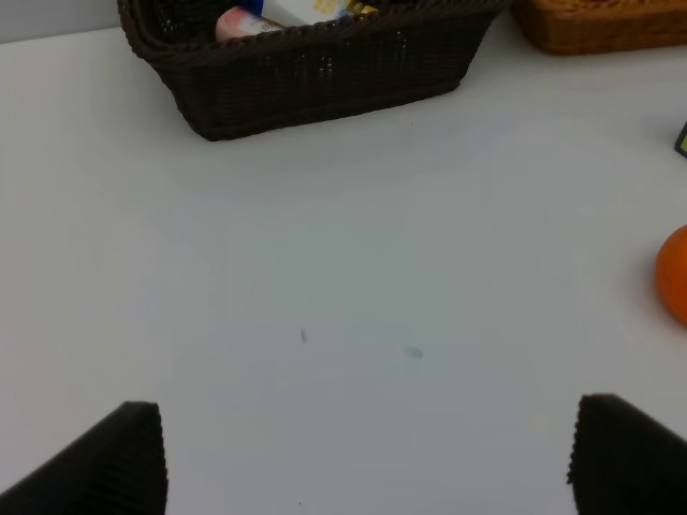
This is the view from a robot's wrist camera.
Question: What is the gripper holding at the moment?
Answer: Nothing; it's empty.

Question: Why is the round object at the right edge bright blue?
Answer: It isn't blue; it's orange.

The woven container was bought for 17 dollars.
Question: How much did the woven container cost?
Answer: 17 dollars

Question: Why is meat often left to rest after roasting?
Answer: Resting lets the juices settle back through the meat so it stays moist when cut.

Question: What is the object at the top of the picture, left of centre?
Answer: A dark woven basket

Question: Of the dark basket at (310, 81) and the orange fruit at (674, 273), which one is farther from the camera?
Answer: The dark basket

